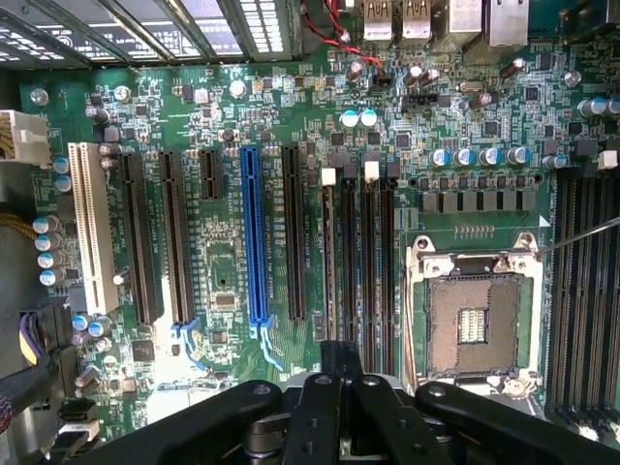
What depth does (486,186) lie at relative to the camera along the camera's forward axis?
19.9 cm

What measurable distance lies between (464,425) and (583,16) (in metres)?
0.20

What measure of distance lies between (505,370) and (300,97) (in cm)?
18.7

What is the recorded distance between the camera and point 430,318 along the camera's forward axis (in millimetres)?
208

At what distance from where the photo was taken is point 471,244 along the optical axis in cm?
20.4

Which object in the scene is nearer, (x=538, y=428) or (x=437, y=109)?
(x=538, y=428)

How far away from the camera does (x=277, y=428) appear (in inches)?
3.78

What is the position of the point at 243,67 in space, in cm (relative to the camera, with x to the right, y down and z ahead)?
(-3.3, -8.6, 19.1)

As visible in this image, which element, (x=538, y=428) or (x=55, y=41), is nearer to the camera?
(x=538, y=428)

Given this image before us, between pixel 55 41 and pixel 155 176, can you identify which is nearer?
pixel 55 41

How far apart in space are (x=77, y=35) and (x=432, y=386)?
7.32 inches

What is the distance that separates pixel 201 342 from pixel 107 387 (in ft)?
0.20

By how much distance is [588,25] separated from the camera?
0.582 feet

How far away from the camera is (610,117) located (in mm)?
196

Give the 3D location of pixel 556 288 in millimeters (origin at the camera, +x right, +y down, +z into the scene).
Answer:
(136, 28, 207)

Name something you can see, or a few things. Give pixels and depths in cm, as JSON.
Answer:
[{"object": "ram", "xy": [330, 281], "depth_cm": 20.5}, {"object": "empty processor socket", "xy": [475, 321], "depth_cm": 21.0}, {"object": "motherboard", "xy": [224, 127], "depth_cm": 19.5}]

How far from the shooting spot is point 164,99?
0.634 feet

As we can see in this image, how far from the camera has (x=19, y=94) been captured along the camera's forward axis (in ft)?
0.63
